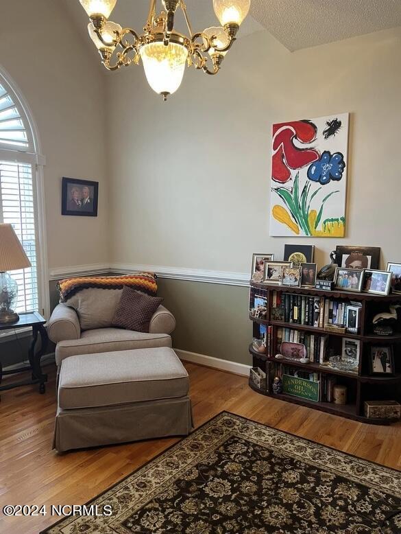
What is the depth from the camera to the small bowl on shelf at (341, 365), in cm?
292.3
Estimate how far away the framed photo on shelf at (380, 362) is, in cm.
281.1
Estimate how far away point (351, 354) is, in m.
2.939
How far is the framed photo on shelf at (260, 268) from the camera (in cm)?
331.4
